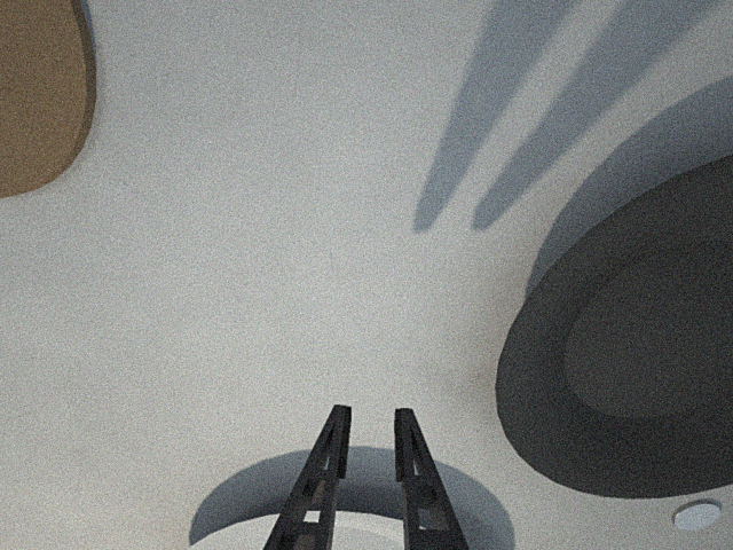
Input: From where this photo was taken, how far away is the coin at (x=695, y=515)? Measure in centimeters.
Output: Estimated at 18.1 cm.
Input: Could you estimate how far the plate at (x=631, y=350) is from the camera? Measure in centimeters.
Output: I'd say 13.4 cm.
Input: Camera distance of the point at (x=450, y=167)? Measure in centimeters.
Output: That's 11.0 cm.
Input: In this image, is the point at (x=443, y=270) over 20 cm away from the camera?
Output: nope
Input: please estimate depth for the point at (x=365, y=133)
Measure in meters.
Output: Close to 0.105 m.
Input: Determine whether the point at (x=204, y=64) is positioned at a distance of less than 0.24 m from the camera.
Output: yep
